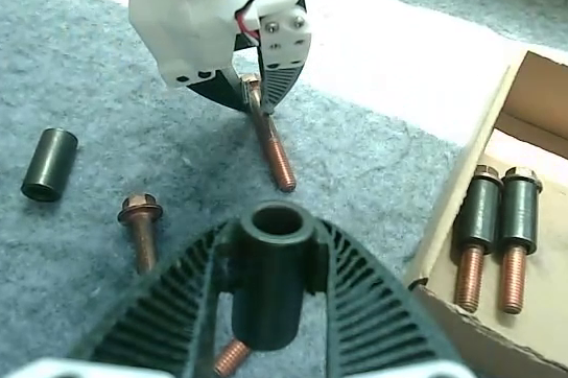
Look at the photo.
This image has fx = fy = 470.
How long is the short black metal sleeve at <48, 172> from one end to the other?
around 3.7 centimetres
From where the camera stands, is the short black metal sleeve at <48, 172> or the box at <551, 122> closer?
the short black metal sleeve
